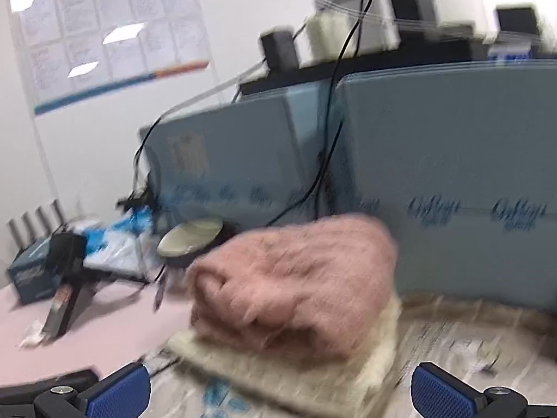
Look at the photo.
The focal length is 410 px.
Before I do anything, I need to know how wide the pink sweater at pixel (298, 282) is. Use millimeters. 201 millimeters
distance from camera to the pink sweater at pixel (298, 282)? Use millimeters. 377 millimeters
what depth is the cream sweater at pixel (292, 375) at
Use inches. 14.2 inches
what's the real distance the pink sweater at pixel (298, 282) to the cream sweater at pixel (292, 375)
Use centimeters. 8.6 centimeters
